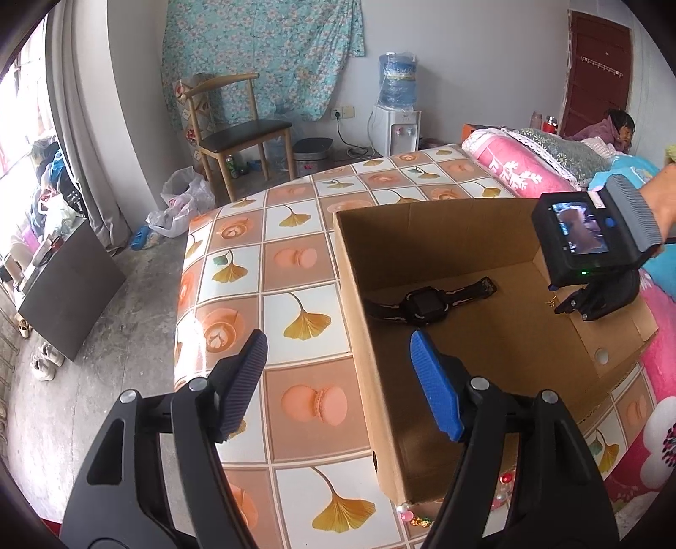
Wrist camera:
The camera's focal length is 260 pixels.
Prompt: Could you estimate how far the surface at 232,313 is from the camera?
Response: 28.8 cm

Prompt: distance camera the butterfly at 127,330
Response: not found

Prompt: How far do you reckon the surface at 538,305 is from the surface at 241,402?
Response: 35.3 cm

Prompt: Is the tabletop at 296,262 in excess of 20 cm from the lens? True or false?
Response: true

